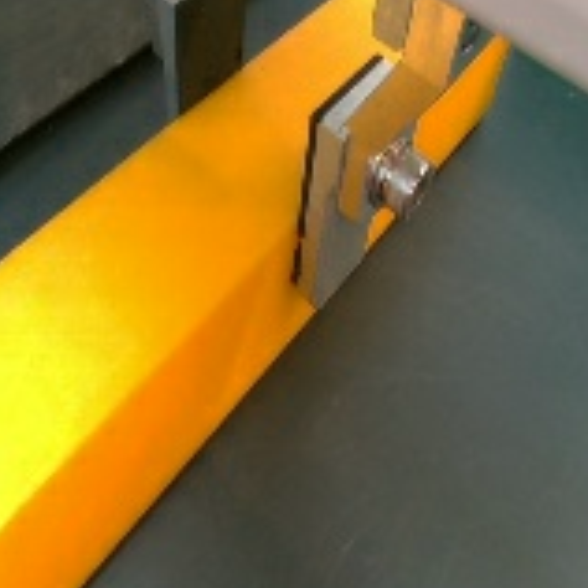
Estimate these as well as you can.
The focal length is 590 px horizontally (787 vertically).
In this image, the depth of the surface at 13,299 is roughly 10.6 cm.
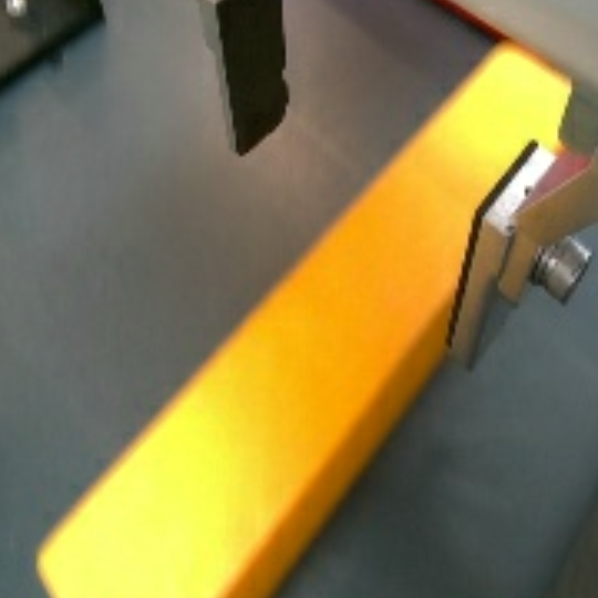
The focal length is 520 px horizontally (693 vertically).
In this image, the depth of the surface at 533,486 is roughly 15.8 cm.
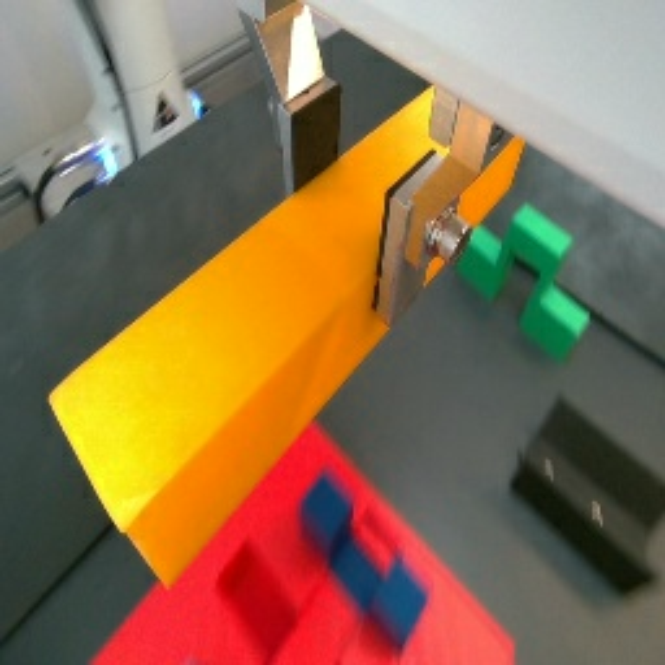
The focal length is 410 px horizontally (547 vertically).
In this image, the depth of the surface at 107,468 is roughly 10.2 cm.
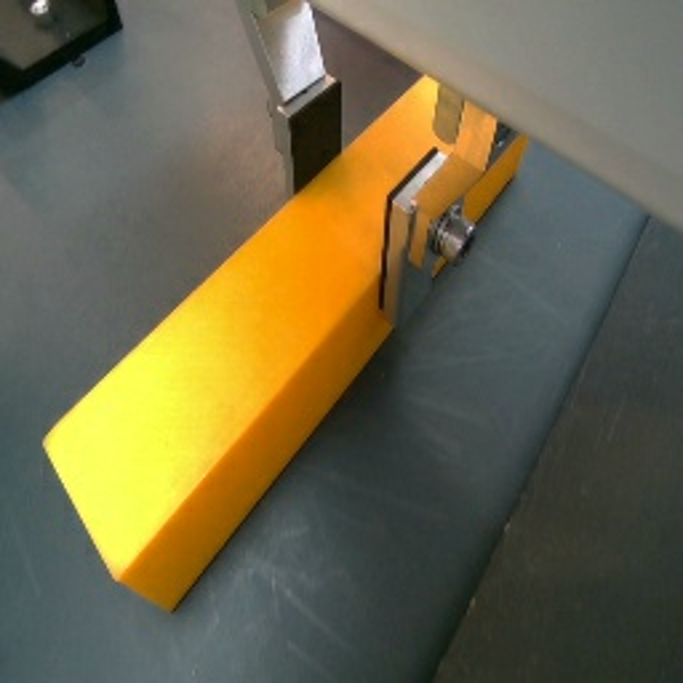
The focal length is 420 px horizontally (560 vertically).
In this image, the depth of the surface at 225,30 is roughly 24.0 cm.
